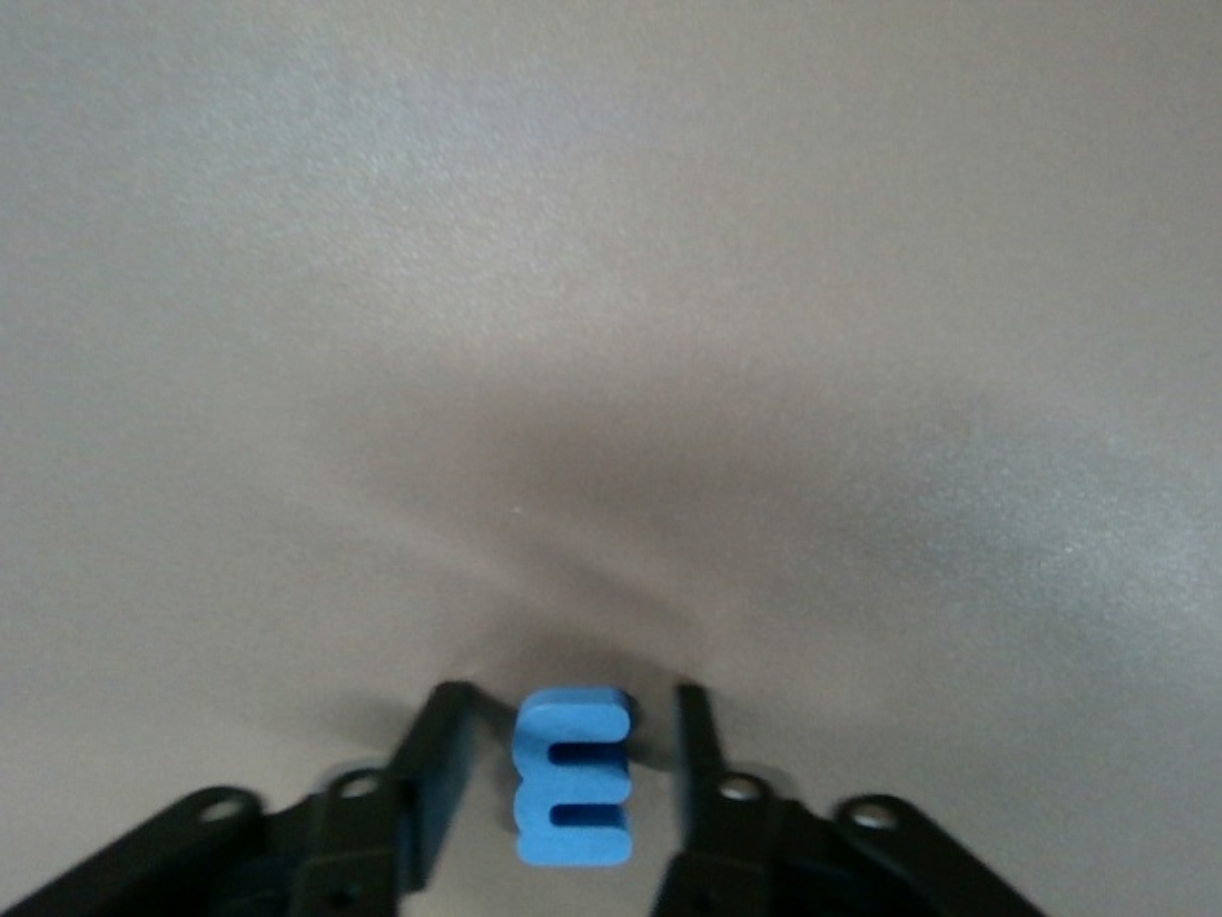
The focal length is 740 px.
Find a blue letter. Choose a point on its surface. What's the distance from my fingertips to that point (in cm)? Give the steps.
Where the fingertips would meet: at (570, 746), depth ≈ 16.4 cm
Blue letter: at (573, 778), depth ≈ 15.0 cm
Ahead = object depth - fingertip depth = 15.0 - 16.4 = -1.4 cm
Right of the fingertips ≈ 0.2 cm
Down from the fingertips ≈ 0.1 cm
Total distance = √(ahead² + right² + down²) = √((-1.4)² + 0.2² + 0.1²) = 1.4 cm
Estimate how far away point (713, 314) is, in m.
0.141
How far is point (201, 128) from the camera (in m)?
0.135
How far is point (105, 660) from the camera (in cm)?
15.3
